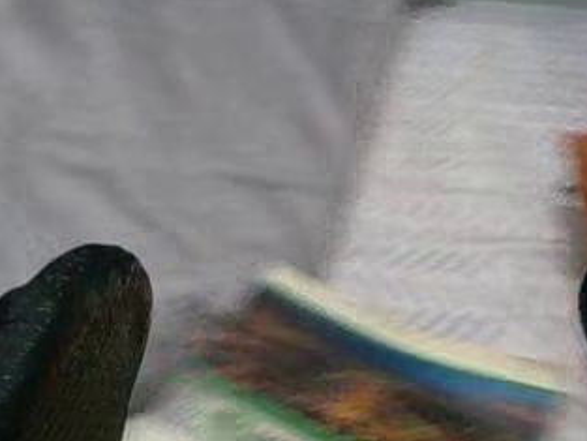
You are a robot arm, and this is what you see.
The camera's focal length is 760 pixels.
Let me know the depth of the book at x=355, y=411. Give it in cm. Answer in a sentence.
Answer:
The book at x=355, y=411 sits 43.0 cm from the camera.
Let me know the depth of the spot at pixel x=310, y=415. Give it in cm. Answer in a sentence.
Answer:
The spot at pixel x=310, y=415 sits 42.8 cm from the camera.
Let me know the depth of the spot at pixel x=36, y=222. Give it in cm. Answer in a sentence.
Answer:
The spot at pixel x=36, y=222 sits 55.9 cm from the camera.
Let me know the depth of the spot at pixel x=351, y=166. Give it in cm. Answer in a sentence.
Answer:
The spot at pixel x=351, y=166 sits 63.7 cm from the camera.
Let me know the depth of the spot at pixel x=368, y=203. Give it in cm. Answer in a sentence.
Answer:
The spot at pixel x=368, y=203 sits 61.3 cm from the camera.
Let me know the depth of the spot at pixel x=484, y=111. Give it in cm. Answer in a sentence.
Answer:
The spot at pixel x=484, y=111 sits 74.0 cm from the camera.
